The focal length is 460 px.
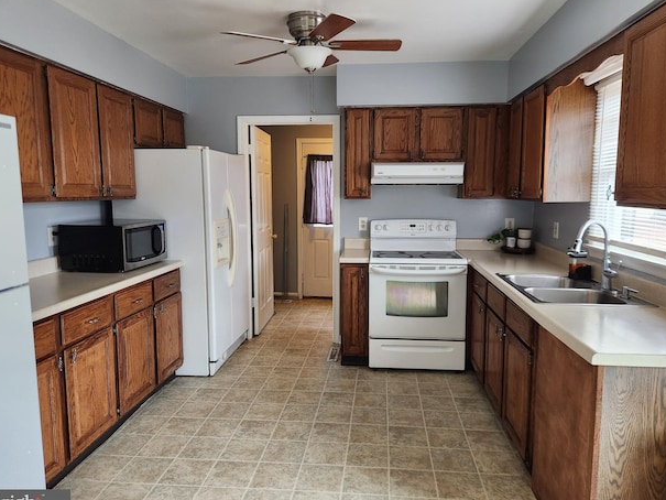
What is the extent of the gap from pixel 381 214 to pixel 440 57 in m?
1.34

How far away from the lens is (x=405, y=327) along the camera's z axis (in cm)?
351

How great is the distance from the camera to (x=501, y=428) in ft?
8.77

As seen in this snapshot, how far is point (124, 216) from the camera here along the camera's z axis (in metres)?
3.36

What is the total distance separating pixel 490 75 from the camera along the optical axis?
3572 millimetres

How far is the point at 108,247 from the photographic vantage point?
2762 mm

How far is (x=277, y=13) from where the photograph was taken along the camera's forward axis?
2.63 m

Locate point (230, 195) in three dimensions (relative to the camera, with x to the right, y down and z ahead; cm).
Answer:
(-83, -44, 372)

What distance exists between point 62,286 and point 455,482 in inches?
87.5

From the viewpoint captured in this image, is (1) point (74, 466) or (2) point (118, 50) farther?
(2) point (118, 50)

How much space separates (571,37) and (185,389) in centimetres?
320

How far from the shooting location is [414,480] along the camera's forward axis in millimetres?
2211

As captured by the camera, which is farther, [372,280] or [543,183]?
[372,280]

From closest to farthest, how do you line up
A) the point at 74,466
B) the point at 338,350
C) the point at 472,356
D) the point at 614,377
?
the point at 614,377 < the point at 74,466 < the point at 472,356 < the point at 338,350

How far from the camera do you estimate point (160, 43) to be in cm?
318

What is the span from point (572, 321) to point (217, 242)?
8.17ft

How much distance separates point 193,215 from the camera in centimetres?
329

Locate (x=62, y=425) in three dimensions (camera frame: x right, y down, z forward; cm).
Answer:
(-126, 82, 214)

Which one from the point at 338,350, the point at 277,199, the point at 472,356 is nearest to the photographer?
the point at 472,356

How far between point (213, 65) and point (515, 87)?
2372 millimetres

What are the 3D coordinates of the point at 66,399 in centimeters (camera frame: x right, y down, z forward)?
(-125, 70, 216)

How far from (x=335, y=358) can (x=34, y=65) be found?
283 cm

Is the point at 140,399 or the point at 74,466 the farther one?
the point at 140,399
